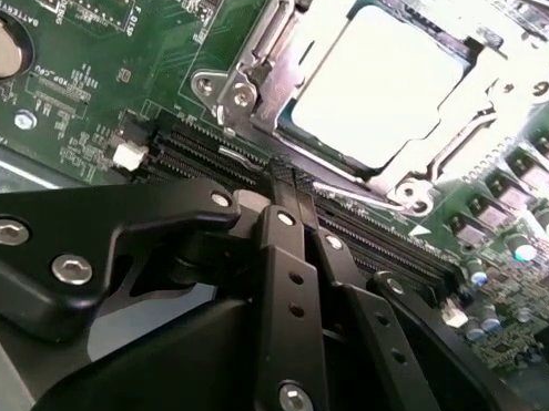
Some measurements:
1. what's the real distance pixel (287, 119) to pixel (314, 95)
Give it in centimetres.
1.2 centimetres
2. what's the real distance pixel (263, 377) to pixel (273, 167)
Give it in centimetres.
9.6 centimetres
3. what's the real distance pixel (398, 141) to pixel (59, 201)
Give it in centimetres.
11.0 centimetres
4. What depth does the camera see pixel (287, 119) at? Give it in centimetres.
15.0 centimetres
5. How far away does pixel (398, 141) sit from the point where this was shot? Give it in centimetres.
15.2 centimetres
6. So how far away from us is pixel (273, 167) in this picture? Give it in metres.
0.152 metres
